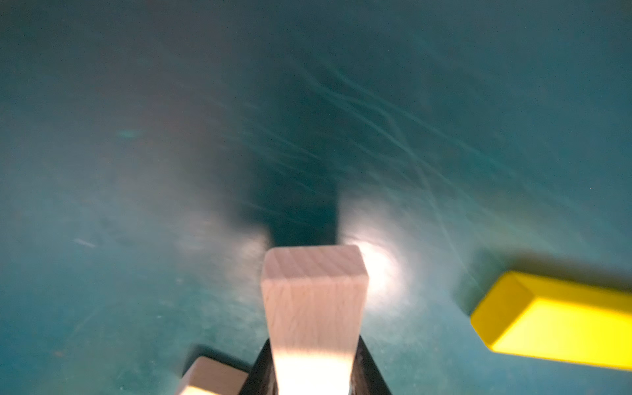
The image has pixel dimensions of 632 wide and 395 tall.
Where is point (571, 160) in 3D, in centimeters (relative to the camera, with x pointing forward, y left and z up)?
(7.0, -8.2, 1.2)

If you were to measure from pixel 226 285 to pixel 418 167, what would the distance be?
85mm

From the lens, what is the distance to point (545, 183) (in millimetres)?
74

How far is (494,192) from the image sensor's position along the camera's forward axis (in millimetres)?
75

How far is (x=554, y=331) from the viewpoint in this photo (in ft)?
0.295

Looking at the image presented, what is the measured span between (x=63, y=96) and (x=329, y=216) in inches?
3.24

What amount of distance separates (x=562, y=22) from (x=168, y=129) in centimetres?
10.6

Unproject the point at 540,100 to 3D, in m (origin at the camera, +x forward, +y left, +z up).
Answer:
(0.062, -0.064, 0.026)

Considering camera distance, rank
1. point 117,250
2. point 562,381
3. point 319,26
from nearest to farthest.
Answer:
point 319,26 → point 117,250 → point 562,381

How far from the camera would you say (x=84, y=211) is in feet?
0.249

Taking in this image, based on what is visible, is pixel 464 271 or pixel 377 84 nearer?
pixel 377 84

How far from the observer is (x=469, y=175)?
0.236ft

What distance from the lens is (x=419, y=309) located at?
0.100 metres

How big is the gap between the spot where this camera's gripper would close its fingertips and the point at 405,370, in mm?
69

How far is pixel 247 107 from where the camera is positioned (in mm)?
62

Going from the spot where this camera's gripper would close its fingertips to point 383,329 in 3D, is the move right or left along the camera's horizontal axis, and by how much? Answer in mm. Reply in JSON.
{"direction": "right", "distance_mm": 33}

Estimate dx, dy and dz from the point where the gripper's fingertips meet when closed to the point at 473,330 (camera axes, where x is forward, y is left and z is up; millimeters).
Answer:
(11, -77, -8)

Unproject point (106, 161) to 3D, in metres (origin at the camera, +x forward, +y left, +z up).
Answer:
(0.068, 0.064, 0.011)

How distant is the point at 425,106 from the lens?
2.46 inches

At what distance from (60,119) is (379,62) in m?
0.090

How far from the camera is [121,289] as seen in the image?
9.3 cm

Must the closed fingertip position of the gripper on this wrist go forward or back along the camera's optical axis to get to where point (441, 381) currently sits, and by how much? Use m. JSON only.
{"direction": "forward", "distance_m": 0.034}

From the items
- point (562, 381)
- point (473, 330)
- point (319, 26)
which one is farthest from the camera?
point (562, 381)

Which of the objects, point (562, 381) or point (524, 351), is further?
point (562, 381)

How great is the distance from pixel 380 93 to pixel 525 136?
4.7 centimetres

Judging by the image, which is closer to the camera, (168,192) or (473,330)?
(168,192)

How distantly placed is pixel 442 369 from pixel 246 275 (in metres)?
0.122
